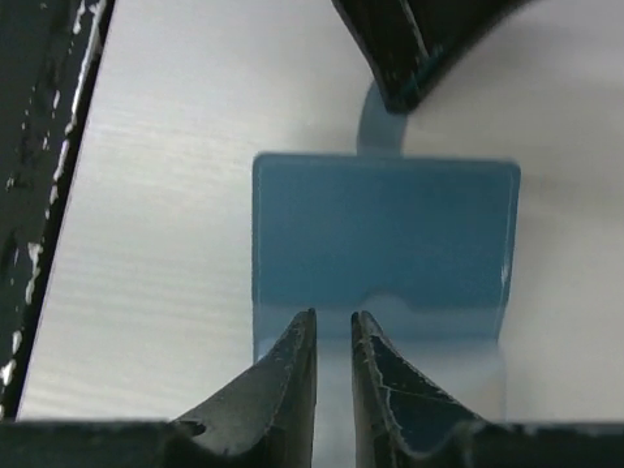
Input: distance from camera to the holder seen at column 383, row 223? [centimetres] Format: JSON
Output: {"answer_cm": 21.7}
Input: Determine whether the point at column 244, row 279 is located at a distance greater than 11 cm from the camera. Format: JSON
Output: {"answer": true}
Input: Please compute the straight-line distance between the holder seen at column 383, row 223 and the point at column 588, row 230. [centimetres] Format: JSON
Output: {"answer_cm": 10.2}
Input: How far away does the point at column 30, row 389 sit from the point where this was shot? [centimetres] Format: JSON
Output: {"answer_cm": 22.8}
Input: Please tell me the depth of the point at column 121, row 17 as seen from the camera. [centimetres] Format: JSON
Output: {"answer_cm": 25.5}
Input: How far is it from the point at column 244, row 279 over to the point at column 11, row 406? [centimetres] Format: JSON
Output: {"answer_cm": 10.5}
Input: depth of the point at column 588, row 230
[centimetres] Format: JSON
Output: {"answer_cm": 24.8}
Input: Find the depth of the point at column 517, row 76. [centimetres] Format: JSON
Output: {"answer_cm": 25.8}
